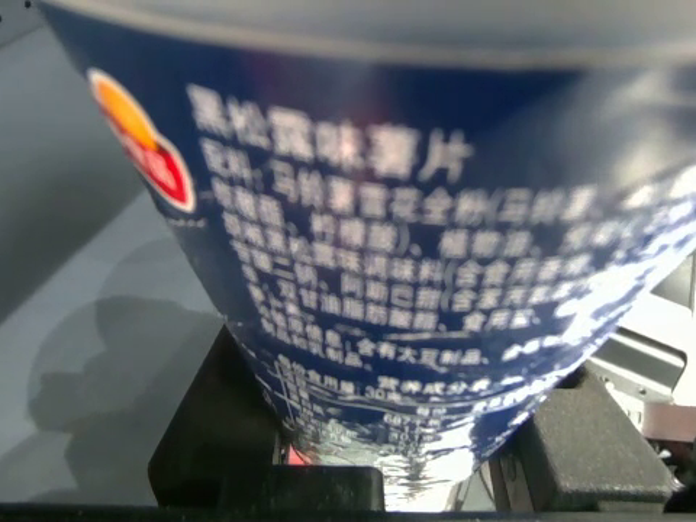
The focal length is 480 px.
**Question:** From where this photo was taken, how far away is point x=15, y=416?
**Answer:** 19.7 cm

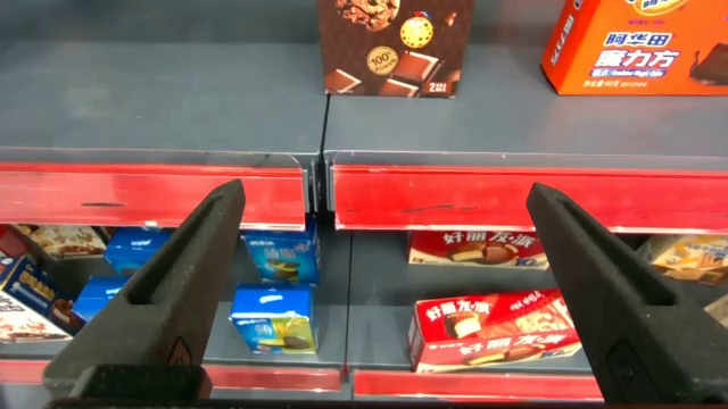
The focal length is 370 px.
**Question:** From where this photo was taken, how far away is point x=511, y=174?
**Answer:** 21.4 cm

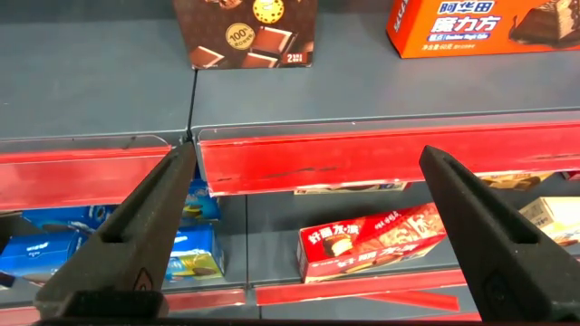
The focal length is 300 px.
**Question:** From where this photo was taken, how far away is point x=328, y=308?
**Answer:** 62.8 cm

